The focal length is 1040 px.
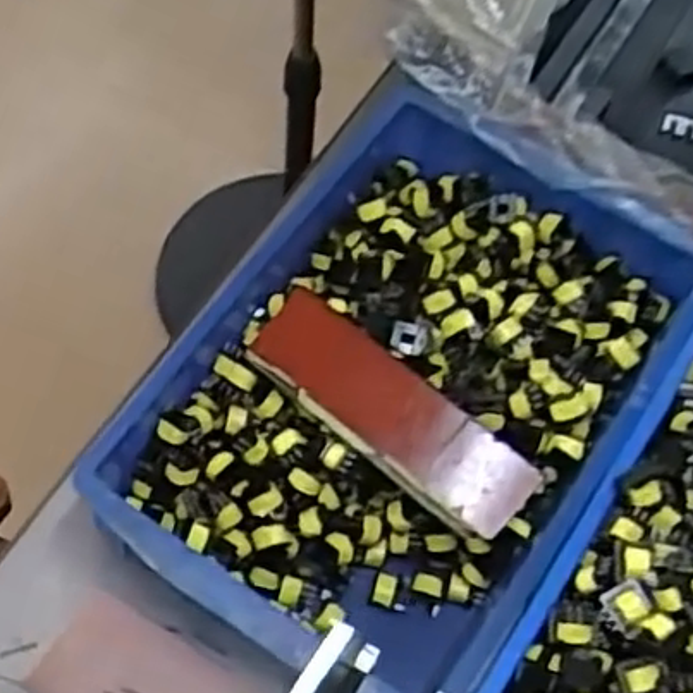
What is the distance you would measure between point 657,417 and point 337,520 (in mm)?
190

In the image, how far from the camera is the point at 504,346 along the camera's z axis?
651 millimetres

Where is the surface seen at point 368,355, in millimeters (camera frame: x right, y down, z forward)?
(12, 7, 616)

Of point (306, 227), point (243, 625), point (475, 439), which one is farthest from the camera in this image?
point (306, 227)

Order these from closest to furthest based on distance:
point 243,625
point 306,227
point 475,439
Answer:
point 243,625, point 475,439, point 306,227

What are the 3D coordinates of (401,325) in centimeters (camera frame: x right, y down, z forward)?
(3.2, -1.1, 65.6)

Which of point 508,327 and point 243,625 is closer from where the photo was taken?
point 243,625

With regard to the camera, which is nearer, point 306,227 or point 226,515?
point 226,515

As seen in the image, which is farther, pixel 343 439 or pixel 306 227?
pixel 306 227

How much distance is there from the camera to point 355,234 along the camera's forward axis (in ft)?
2.258

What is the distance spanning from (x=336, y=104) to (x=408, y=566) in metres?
0.796

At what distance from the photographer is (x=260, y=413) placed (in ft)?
2.048

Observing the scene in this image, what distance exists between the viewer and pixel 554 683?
0.529 metres

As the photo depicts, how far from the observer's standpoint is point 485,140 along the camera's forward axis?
70.4 cm

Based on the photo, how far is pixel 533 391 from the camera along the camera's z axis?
2.098 feet

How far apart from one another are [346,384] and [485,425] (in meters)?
0.083

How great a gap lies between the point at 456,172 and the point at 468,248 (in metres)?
0.055

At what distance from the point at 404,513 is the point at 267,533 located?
8.3 cm

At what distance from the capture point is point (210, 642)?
0.601 meters

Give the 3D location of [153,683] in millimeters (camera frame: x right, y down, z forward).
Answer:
(-111, 196, 579)

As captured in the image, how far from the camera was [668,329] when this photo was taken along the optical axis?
0.661m

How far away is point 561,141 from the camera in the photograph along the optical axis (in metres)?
0.695

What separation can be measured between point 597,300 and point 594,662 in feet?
0.808
